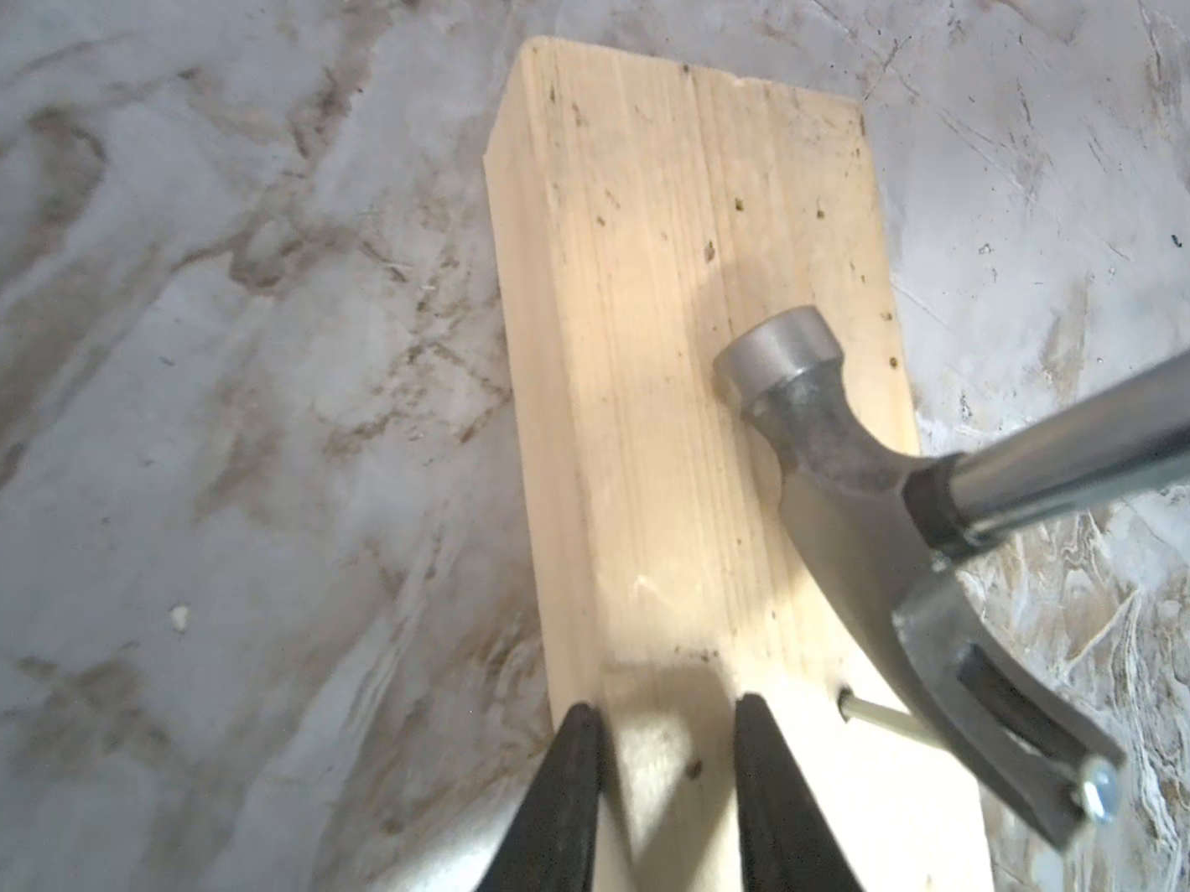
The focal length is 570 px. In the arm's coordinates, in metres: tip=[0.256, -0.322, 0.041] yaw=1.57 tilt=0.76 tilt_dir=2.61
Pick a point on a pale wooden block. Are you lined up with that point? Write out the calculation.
Pale wooden block: pixel (653, 251)
Where the gripper would land, going straight down: (664, 728)
Offset right in the image ≈ -0.003 m
Offset up in the image ≈ 0.079 m
Image right, in the arm's axes = (cos(yaw), sin(yaw)) = (cos(1.57), sin(1.57)) = (0.001, 1.000)
Image up, in the arm's axes = (-sin(yaw), cos(yaw)) = (-1.000, 0.001)
Move = offset right × image right + offset up × image up = -0.003 × (0.001, 1.000) + 0.079 × (-1.000, 0.001) = (-0.079, -0.003) m
Target = tip + move = (0.256, -0.322) + (-0.079, -0.003) = (0.177, -0.325) m
Distance to move = √((-0.079)² + (-0.003)²) = 0.079 m
Lined up (within 0.02 m)? 0.079 ≥ 0.02, so no
